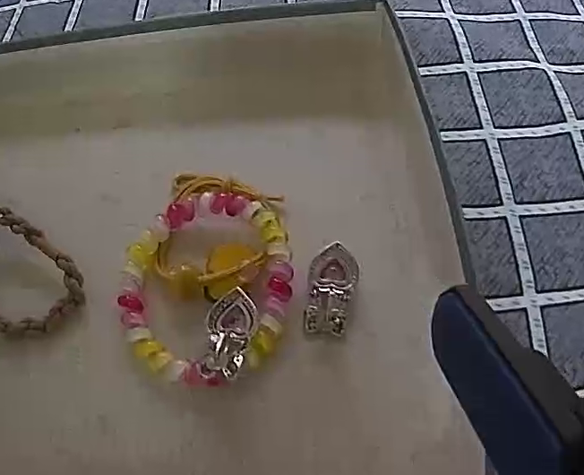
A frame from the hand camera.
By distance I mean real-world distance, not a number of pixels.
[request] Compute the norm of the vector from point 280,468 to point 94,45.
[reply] 0.196 meters
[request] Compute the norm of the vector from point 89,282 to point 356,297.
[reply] 0.100 meters
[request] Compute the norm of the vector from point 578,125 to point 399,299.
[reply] 0.122 meters
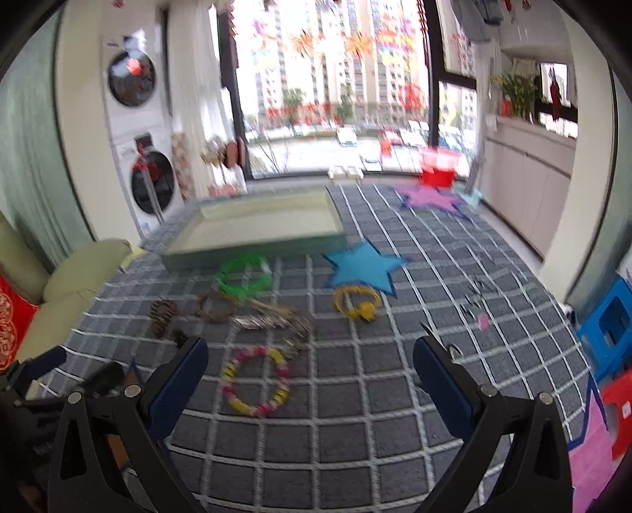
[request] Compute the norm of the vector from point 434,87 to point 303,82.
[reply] 1.137 meters
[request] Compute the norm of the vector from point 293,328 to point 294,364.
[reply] 0.045 meters
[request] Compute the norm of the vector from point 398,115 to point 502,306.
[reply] 2.095 meters
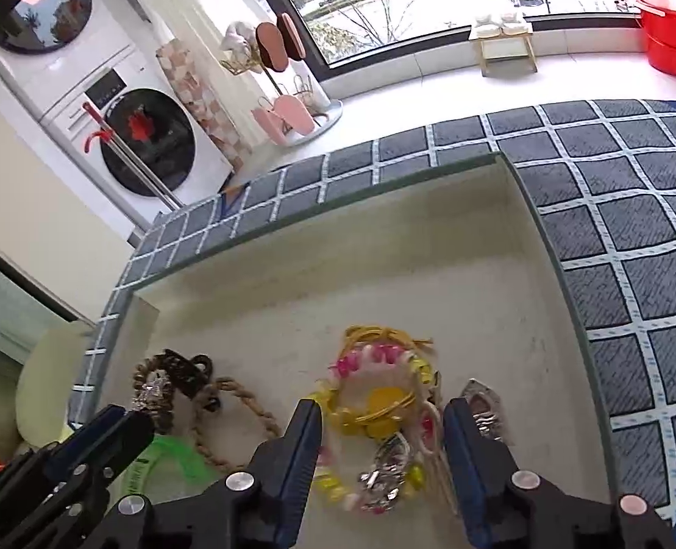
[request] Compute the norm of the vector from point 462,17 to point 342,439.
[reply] 1.898 meters
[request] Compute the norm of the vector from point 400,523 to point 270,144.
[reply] 1.942 meters
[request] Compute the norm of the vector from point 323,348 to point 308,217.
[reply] 0.076 meters
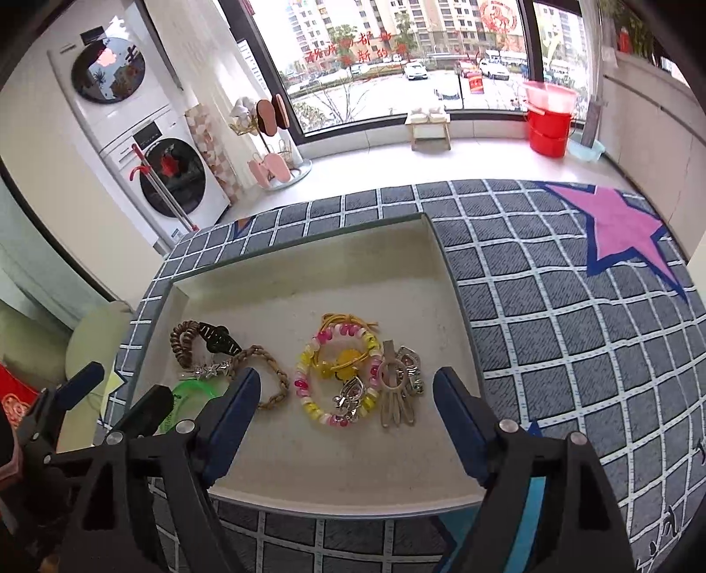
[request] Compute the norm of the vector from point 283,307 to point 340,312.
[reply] 0.055 meters
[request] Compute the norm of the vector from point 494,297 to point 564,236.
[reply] 0.113 meters
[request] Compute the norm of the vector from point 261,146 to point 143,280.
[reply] 1.233 meters
